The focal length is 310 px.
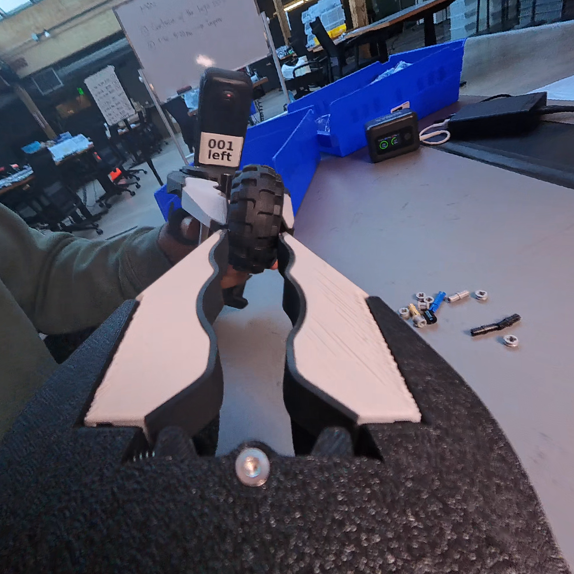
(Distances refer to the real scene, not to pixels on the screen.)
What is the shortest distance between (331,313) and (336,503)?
0.048 meters

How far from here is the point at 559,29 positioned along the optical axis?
3499 millimetres

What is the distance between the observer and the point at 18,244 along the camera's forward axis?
1.122 feet

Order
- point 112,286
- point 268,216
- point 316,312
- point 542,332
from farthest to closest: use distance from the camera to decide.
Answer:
point 112,286
point 542,332
point 268,216
point 316,312

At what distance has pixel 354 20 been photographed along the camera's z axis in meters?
4.607

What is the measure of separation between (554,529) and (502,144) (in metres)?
0.444

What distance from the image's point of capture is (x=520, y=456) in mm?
178

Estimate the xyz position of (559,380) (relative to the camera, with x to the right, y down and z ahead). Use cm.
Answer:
(15.2, 5.1, 19.9)

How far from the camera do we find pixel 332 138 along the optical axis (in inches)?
22.78

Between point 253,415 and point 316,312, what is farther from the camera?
point 253,415

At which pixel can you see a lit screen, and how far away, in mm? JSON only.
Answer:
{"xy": [392, 139], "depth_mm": 501}

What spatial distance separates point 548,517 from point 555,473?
0.82 inches

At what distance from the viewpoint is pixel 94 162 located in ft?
13.311

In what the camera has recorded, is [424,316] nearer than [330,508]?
No

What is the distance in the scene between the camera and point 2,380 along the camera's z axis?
27.1 cm

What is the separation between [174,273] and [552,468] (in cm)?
19.9

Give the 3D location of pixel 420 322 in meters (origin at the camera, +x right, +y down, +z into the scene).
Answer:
(0.099, 0.025, 0.252)

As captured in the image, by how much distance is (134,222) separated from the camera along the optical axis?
3260 mm

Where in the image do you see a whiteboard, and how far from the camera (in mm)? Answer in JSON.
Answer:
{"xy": [194, 21], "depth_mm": 1924}
